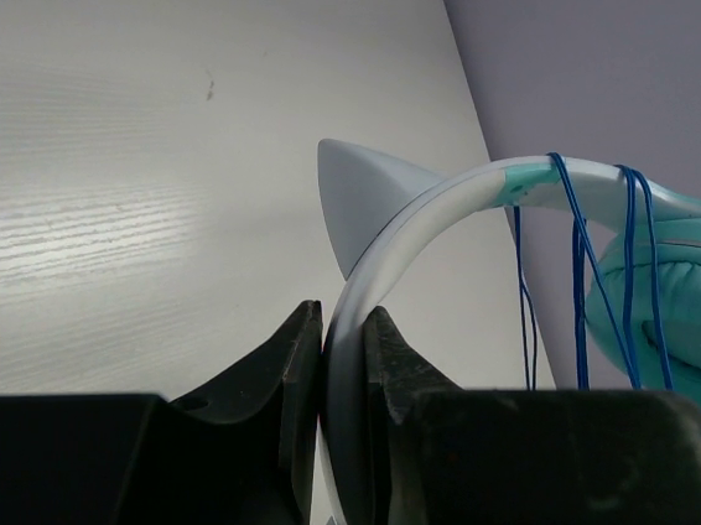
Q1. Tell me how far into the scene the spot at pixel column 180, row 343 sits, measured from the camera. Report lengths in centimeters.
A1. That's 32.4 cm.

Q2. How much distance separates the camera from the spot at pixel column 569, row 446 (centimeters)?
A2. It's roughly 3.1 cm from the lens.

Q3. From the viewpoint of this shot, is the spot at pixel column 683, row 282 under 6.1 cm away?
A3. No.

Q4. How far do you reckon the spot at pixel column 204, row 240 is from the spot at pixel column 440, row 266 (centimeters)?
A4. About 29.1 cm apart.

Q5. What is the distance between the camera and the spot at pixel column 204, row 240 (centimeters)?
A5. Somewhere near 35.3 cm.

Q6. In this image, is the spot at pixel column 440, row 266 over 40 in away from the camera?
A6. No.

